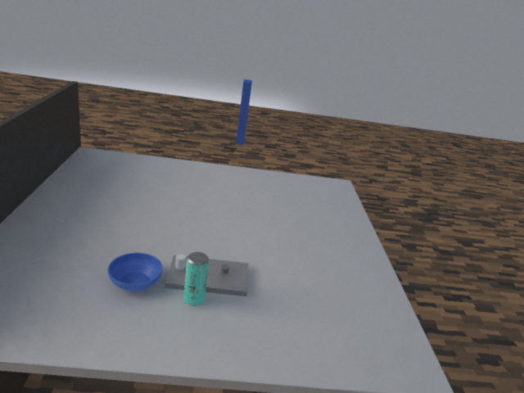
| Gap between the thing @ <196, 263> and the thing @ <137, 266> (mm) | 73 |
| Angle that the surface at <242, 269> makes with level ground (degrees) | 0 |
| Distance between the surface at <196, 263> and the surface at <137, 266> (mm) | 237 |
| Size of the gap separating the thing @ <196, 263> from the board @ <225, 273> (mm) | 8 |
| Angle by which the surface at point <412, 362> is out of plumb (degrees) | 90 |
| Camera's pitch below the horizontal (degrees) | 26 |
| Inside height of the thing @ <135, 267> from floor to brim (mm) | 43 |
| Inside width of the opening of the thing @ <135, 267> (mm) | 128 |
